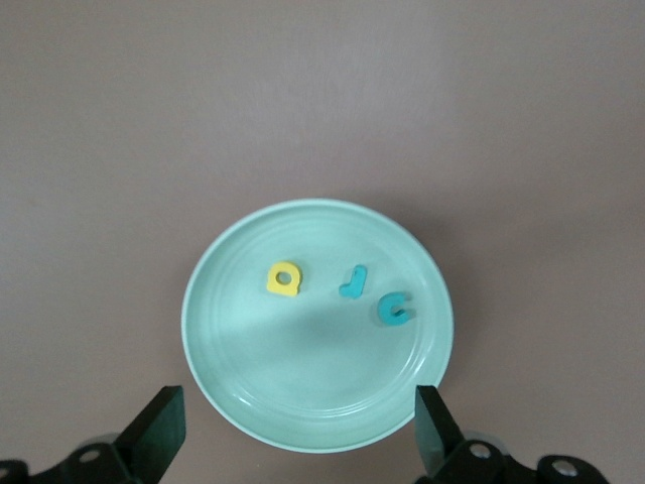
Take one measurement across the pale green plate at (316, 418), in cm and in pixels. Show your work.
Real size ≈ 19.6 cm
Opposite edges: (237, 426), (395, 224)
Size in the image = √((395 - 237)² + (426 - 224)²) = 256 px
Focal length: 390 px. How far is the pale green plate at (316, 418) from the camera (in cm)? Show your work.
Distance = focal length × real size / size in the image = 390 × 19.6 / 256 = 29.9 cm
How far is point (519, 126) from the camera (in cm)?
27.7
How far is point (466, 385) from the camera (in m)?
0.318
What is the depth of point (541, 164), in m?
0.282
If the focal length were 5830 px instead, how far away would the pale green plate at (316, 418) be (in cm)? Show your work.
Distance = focal length × real size / size in the image = 5830 × 19.6 / 256 = 446.4 cm
